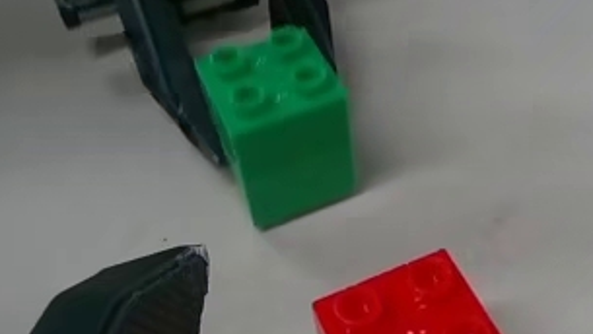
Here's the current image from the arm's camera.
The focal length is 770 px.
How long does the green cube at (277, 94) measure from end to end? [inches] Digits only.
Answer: 2
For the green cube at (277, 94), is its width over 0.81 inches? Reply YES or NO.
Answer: YES
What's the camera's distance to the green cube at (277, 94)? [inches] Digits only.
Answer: 8
